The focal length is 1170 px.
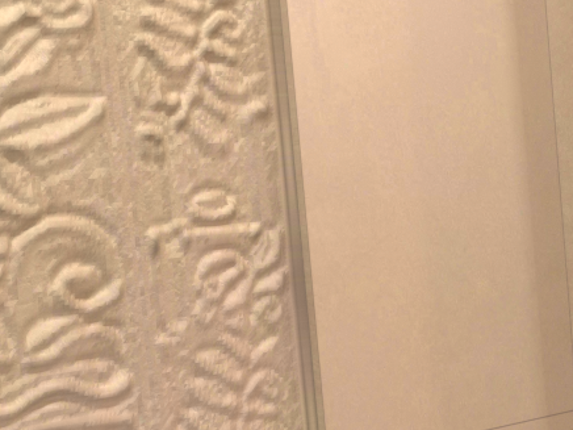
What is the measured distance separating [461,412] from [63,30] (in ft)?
2.24

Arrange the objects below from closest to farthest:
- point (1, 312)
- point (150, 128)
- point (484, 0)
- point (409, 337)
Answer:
1. point (1, 312)
2. point (150, 128)
3. point (409, 337)
4. point (484, 0)

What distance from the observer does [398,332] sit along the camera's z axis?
1.43 metres

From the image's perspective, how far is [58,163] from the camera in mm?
1238

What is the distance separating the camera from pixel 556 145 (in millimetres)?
1601

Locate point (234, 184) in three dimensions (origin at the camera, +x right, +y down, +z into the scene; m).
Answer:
(-0.06, -0.03, 1.35)

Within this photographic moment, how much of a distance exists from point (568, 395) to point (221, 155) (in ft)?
2.00

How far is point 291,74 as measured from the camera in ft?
4.52

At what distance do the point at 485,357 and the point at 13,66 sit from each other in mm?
699

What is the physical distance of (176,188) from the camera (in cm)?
131

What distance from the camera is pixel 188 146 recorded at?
4.34ft

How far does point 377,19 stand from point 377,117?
0.40 ft

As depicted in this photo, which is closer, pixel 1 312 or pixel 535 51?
pixel 1 312

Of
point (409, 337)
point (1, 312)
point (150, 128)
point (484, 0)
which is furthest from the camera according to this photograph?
point (484, 0)

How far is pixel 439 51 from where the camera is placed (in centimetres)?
150

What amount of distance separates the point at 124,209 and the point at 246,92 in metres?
0.21

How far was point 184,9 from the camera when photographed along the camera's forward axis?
52.3 inches

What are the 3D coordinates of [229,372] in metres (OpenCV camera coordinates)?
(-0.07, 0.18, 1.33)

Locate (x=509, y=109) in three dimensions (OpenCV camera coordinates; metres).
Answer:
(0.30, -0.14, 1.56)

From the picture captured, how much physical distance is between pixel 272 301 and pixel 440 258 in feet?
0.80

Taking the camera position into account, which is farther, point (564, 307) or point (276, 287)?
point (564, 307)

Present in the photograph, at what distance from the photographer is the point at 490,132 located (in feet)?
5.04
